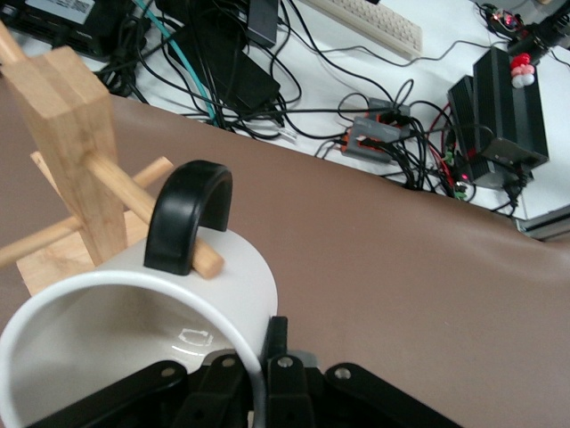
### depth of the spot at (174, 363)
A) 0.232 m
B) 0.056 m
C) 0.470 m
D) 0.114 m
D

### How far does the rack peg at (124, 185) lie from the point of view of this shot?
A) 0.141 m
B) 0.271 m
A

### For this image, determine the depth of the spot at (187, 101).
A) 4.549 m
B) 0.549 m
C) 1.111 m
D) 2.248 m
B

### Check which of the spot at (103, 45) and the spot at (244, 263) is farther from the camera.
A) the spot at (244, 263)
B) the spot at (103, 45)
B

### Tell me the distance from the viewpoint to the spot at (167, 271).
A) 0.052 m
B) 0.011 m
C) 0.024 m
D) 0.114 m
D

